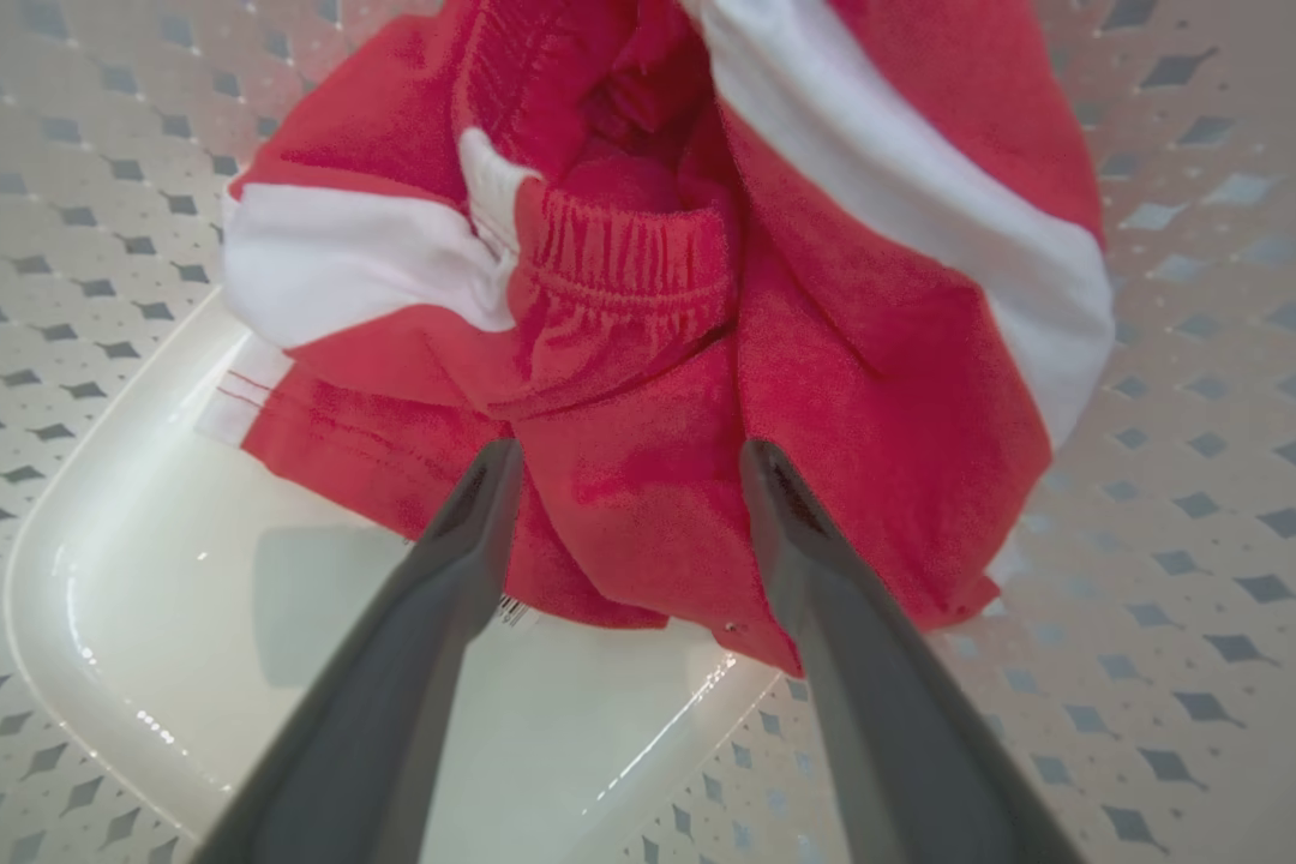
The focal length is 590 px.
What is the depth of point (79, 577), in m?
0.153
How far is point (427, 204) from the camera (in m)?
0.126
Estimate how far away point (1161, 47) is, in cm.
9.0
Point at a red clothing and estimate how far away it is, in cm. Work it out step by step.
Position in the image: (654, 361)
Edge pixels: (255, 337), (1114, 337)
Span in pixels = 1114 - 255 = 859 px
Real span ≈ 17.1 cm
Depth = focal length × real span / span in pixels = 590 × 17.1 / 859 = 11.7 cm
